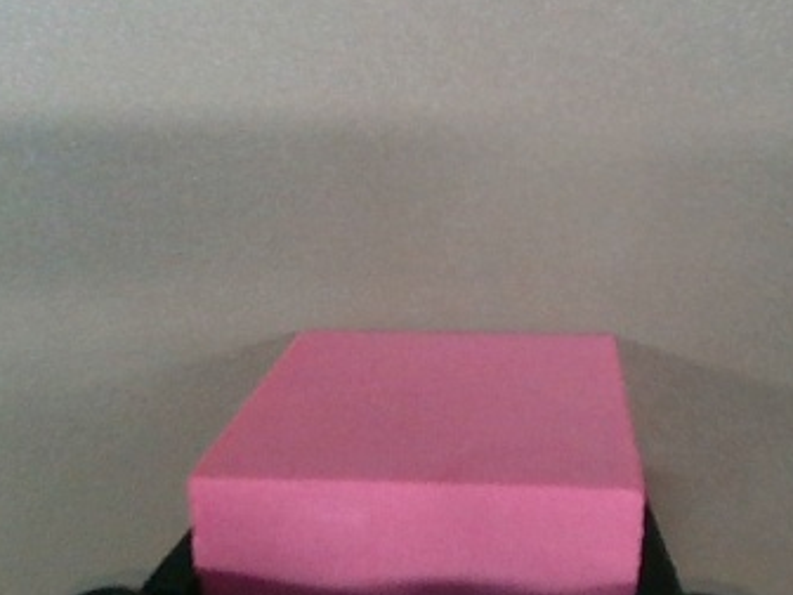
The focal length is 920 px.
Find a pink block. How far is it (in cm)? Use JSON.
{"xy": [418, 504], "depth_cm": 11.5}
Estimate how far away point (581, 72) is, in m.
0.162
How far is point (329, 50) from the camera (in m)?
0.163
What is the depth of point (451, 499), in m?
0.115
